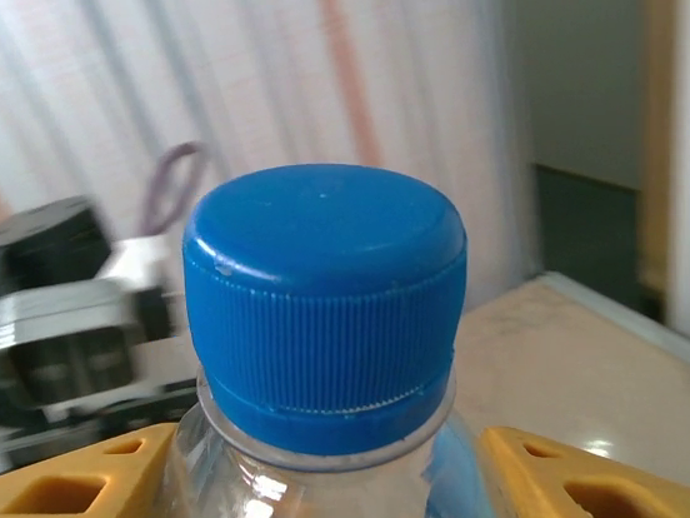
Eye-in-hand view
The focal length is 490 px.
Find the distance between the spot at pixel <280, 198> and the camera.
approximately 3 in
Between the spot at pixel <369, 4> and the blue cap seen at <324, 300>, what's closest to the camera?
the blue cap seen at <324, 300>
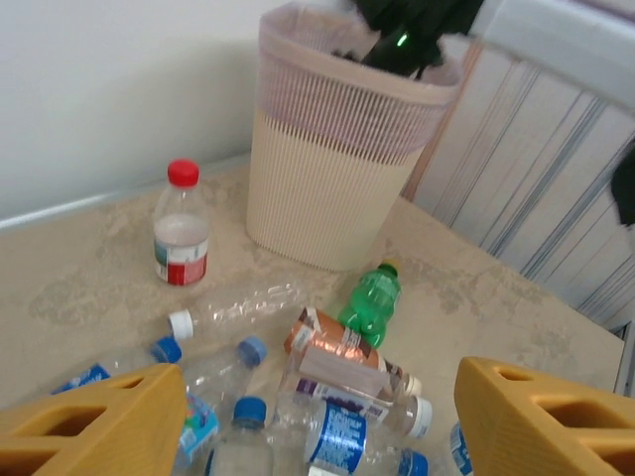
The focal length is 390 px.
Find the distance between the bin seen at <342, 159> and the camera.
approximately 19 in
Between the brownish bottle seen at <342, 347> and the spot at pixel <225, 433>, what's closest to the camera?
the spot at pixel <225, 433>
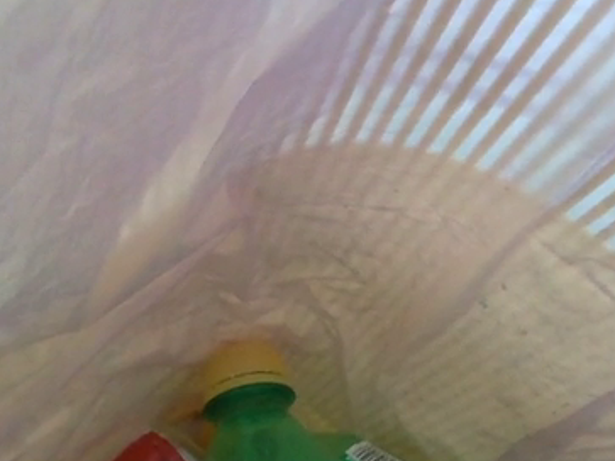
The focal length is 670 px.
Find the distance between the spot at pixel <302, 11> and the camera.
approximately 4 in
Between the spot at pixel <173, 438> and the spot at pixel <461, 183>, what's closest to the camera?
the spot at pixel <461, 183>
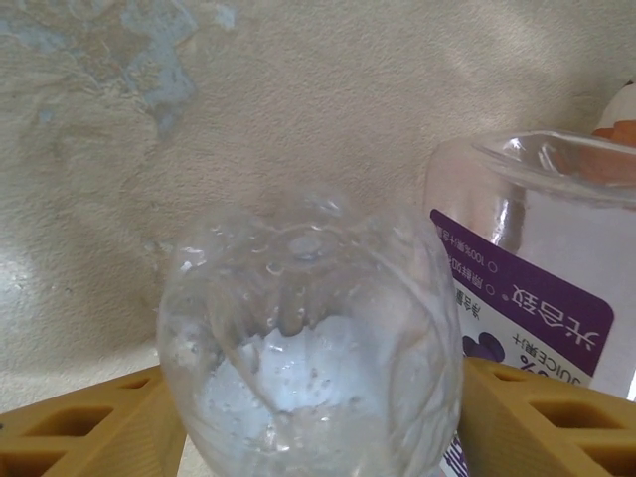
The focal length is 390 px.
Find the distance between the spot at pixel <261, 41> and the camera.
approximately 3 in
